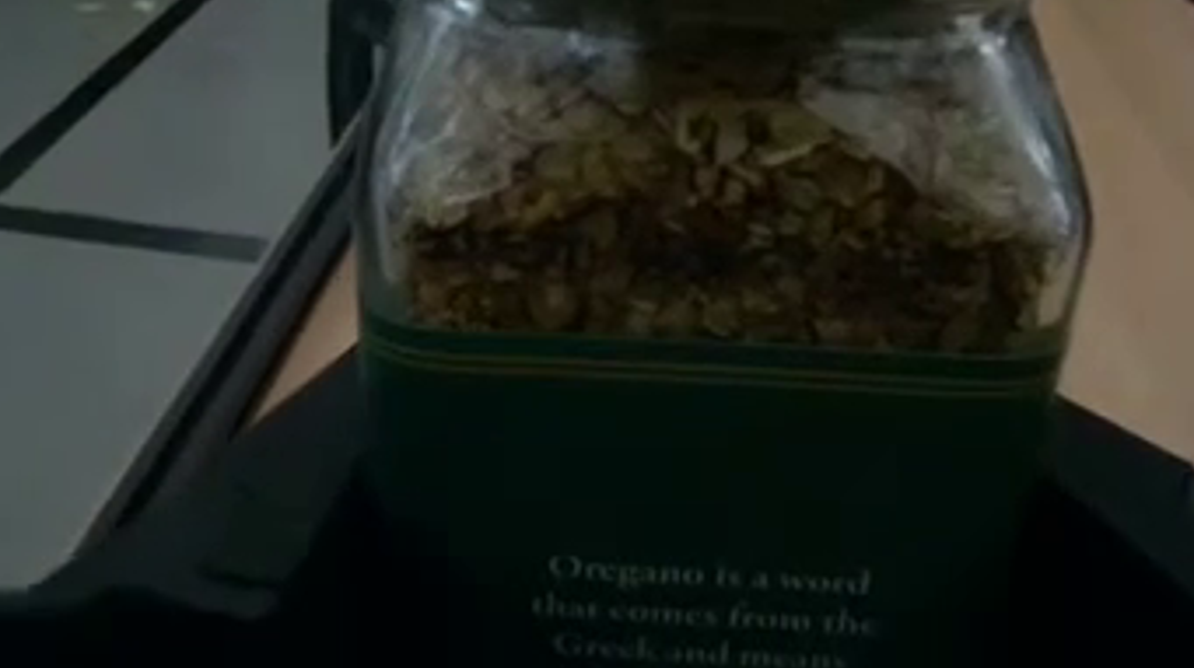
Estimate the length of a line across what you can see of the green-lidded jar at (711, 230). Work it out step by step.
Actual size: about 4.4 cm
Edge pixels: (362, 225), (1087, 237)
Size in the image = sqrt((1087 - 362)^2 + (237 - 225)^2) = 725 px
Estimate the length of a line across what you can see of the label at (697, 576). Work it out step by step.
Actual size: about 3.9 cm
Edge pixels: (410, 562), (997, 592)
Size in the image = sqrt((997 - 410)^2 + (592 - 562)^2) = 588 px
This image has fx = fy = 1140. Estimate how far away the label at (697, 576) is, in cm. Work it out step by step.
Distance from the camera = focal length * actual size / size in the image = 1140 * 3.9 / 588 = 7.6 cm
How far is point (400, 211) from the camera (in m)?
0.069
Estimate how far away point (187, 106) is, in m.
2.243
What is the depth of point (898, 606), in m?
0.074
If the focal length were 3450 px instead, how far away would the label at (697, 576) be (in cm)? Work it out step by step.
Distance from the camera = focal length * actual size / size in the image = 3450 * 3.9 / 588 = 22.9 cm
